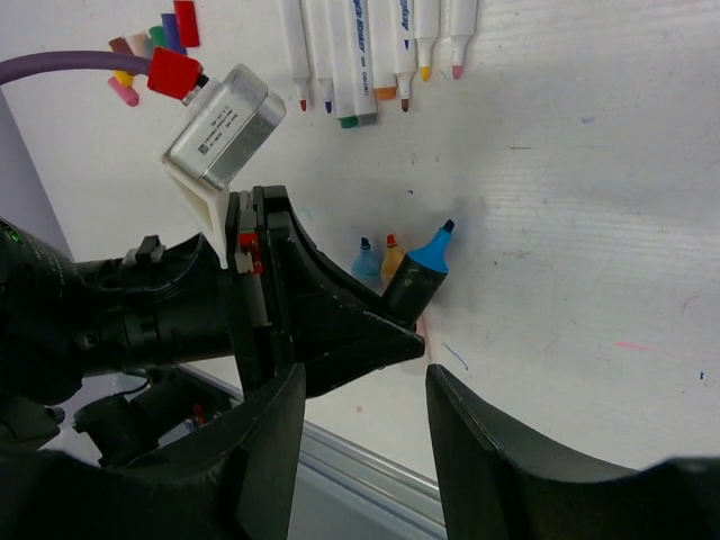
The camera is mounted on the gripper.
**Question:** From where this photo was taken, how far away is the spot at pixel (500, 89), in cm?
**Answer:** Approx. 21.7cm.

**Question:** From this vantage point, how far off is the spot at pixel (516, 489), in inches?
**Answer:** Approx. 2.6in.

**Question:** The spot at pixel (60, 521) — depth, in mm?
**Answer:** Approx. 37mm.

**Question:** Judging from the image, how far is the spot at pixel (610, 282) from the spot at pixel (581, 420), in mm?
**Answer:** Approx. 94mm.

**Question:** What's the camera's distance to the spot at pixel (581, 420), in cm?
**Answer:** Approx. 26.5cm.

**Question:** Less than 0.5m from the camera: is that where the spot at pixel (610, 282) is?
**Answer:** Yes.

